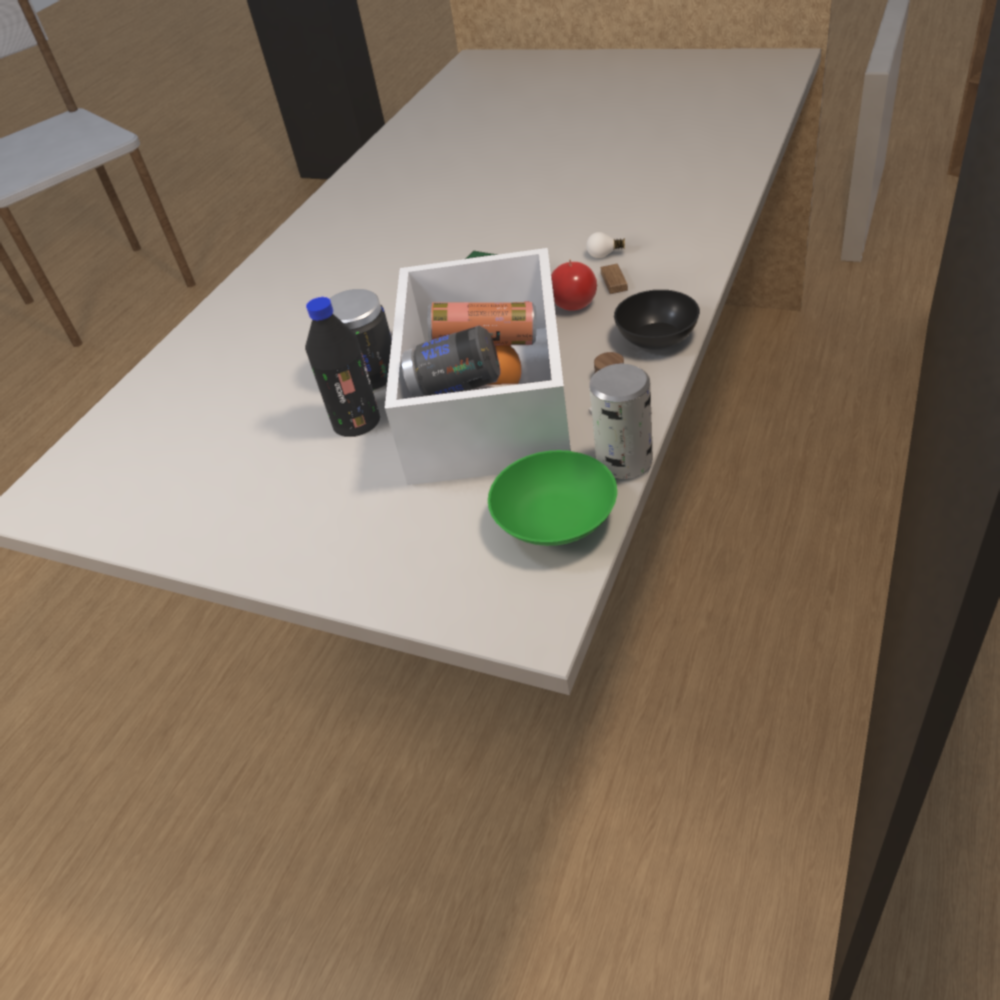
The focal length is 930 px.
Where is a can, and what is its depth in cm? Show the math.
Position in the image: (489, 315)
Opposite edges: (428, 323), (536, 323)
Size in the image = 536 − 428 = 108 px
True size ≈ 13.2 cm
Distance = focal length × true size ÷ size in the image = 930 × 13.2 ÷ 108 = 113.7 cm
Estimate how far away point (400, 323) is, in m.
1.151
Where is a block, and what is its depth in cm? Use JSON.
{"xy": [614, 278], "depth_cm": 135.0}
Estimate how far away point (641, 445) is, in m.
1.037
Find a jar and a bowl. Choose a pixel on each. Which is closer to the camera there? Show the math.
Jar: pixel (451, 363), depth ≈ 104.6 cm
Bowl: pixel (656, 318), depth ≈ 127.5 cm
Comparison: 104.6 < 127.5
Answer: jar
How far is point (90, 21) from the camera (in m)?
5.134
